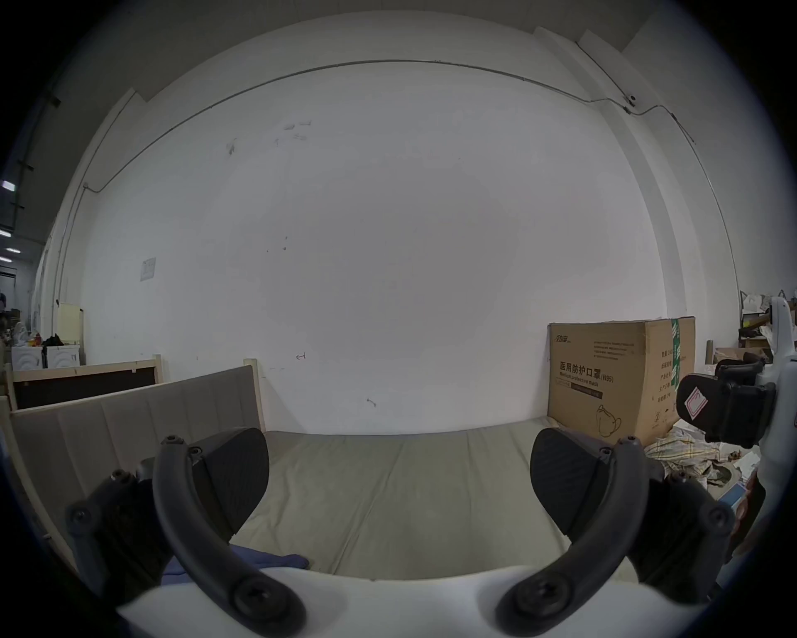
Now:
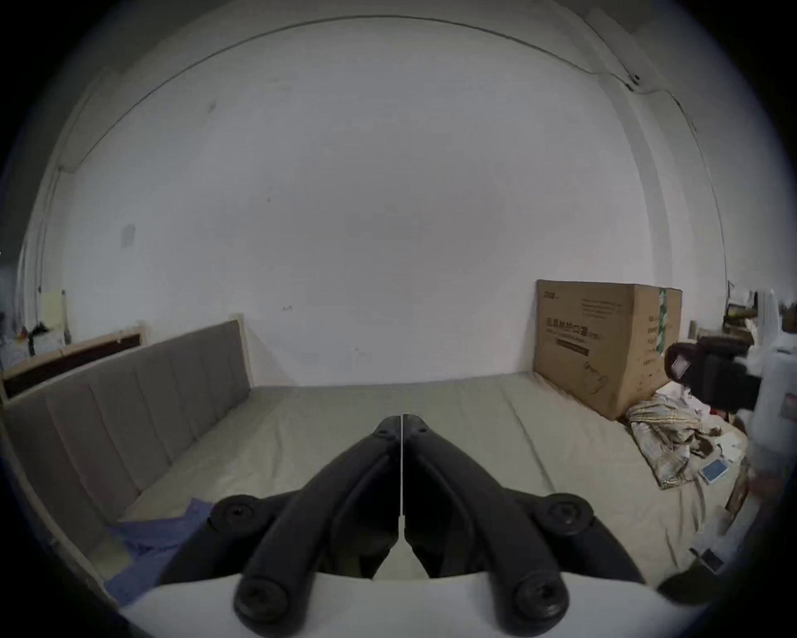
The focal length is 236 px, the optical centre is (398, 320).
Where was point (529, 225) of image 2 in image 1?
[538, 268]
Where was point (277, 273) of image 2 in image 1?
[291, 322]
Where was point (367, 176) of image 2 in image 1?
[377, 228]
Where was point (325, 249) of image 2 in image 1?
[337, 300]
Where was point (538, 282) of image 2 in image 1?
[550, 326]
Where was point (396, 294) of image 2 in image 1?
[407, 346]
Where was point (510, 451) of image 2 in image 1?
[519, 503]
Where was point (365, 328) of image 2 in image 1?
[377, 379]
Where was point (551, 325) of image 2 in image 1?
[565, 369]
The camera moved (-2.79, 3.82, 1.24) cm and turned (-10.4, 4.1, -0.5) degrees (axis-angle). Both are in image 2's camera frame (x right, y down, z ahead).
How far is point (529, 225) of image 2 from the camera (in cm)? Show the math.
Match in image 1: (538, 268)
Lens distortion: too large to triangulate
Depth by eye ≈ 106.0 cm
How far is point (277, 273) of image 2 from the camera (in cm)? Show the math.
Match in image 1: (291, 322)
Lens distortion: too large to triangulate
Depth by eye ≈ 99.6 cm
